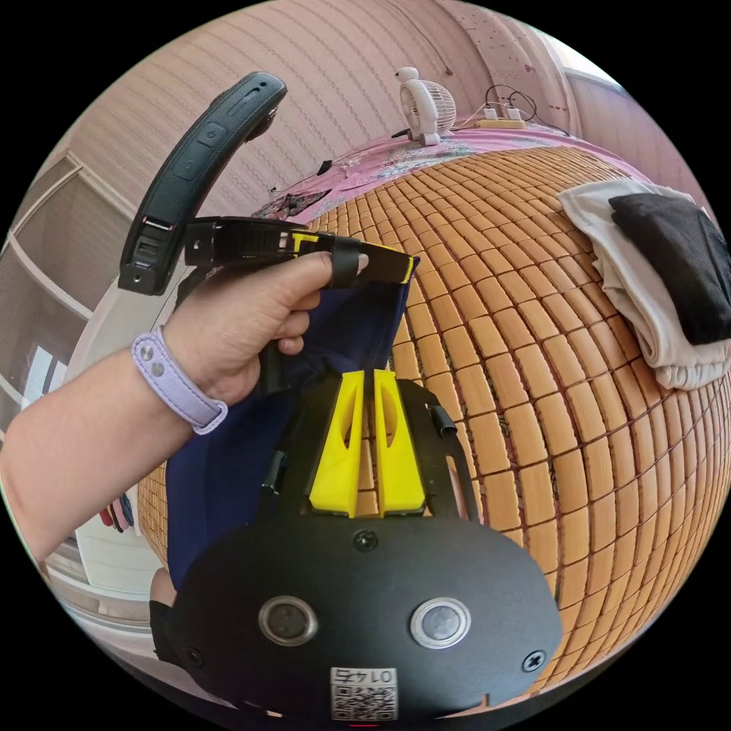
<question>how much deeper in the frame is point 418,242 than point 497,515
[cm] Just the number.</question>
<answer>12.6</answer>
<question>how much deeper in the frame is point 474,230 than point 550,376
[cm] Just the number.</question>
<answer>8.1</answer>
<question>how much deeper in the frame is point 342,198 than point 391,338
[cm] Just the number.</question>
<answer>24.8</answer>
